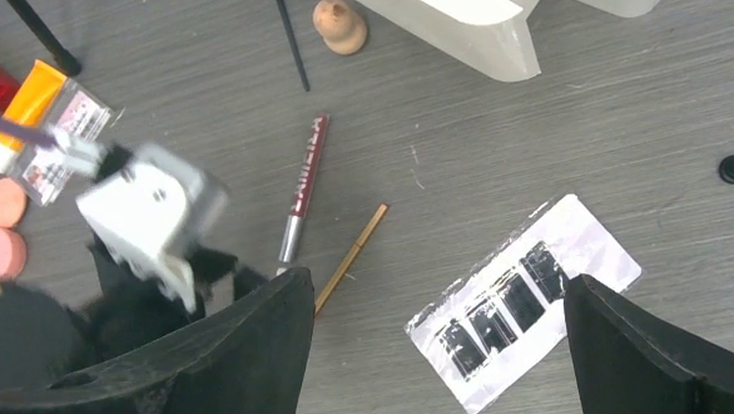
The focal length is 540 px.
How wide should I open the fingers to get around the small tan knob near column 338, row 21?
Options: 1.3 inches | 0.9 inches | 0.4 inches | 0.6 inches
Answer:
1.3 inches
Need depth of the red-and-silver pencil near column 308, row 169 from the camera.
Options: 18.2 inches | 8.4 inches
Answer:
18.2 inches
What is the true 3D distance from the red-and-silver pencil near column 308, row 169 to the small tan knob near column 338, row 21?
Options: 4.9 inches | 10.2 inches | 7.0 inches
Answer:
4.9 inches
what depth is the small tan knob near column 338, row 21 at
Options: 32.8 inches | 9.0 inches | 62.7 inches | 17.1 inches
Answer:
17.1 inches
